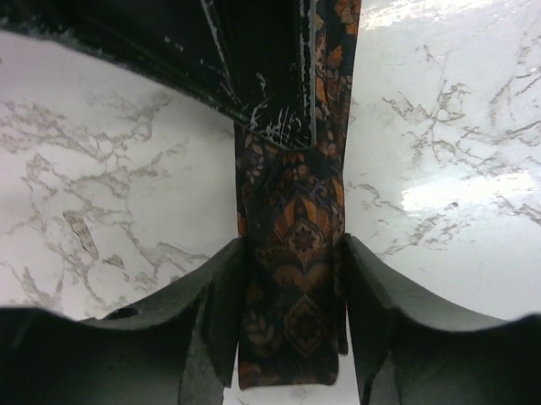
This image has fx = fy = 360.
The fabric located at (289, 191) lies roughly 0.029 m from the fingertips.
